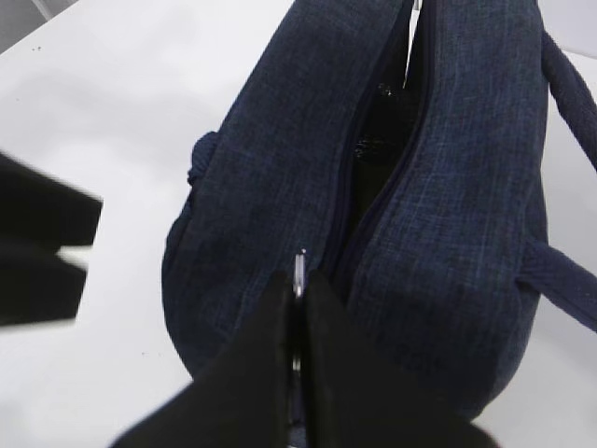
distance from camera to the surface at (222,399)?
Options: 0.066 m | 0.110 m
0.066 m

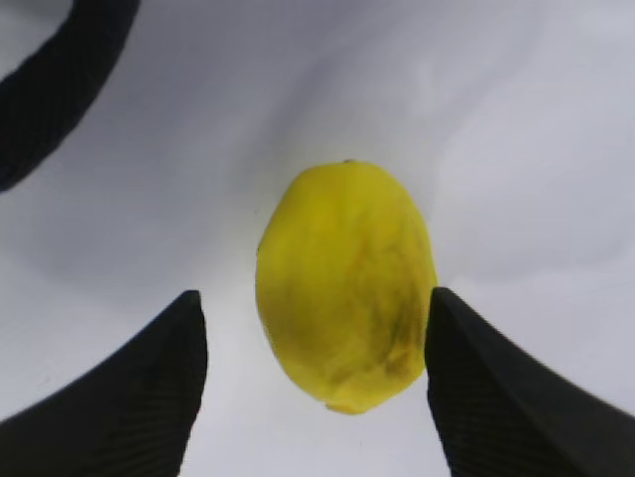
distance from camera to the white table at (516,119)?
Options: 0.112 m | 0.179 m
0.179 m

